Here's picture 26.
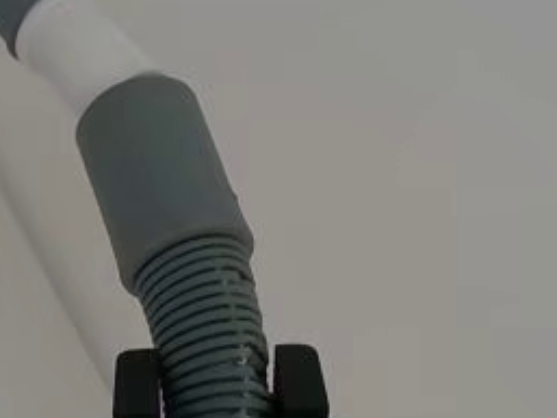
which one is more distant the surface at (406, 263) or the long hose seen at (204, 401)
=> surface at (406, 263)
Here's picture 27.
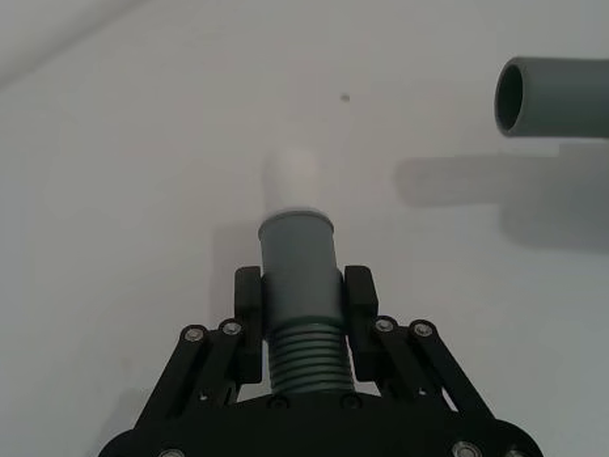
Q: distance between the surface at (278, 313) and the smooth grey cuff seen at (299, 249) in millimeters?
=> 20
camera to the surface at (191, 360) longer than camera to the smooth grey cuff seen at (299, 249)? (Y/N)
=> N
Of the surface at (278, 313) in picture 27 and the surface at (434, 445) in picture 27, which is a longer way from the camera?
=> surface at (278, 313) in picture 27
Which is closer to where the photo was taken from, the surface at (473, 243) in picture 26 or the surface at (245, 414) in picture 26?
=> surface at (245, 414) in picture 26
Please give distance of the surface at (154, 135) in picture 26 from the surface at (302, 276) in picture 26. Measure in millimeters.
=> 314
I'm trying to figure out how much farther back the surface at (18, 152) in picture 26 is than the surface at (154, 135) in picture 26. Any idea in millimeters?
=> 310
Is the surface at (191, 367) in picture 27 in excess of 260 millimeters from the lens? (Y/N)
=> N
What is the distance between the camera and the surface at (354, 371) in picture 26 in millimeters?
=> 472
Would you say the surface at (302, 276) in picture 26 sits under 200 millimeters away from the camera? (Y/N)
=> N
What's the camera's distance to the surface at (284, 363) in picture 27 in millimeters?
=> 141
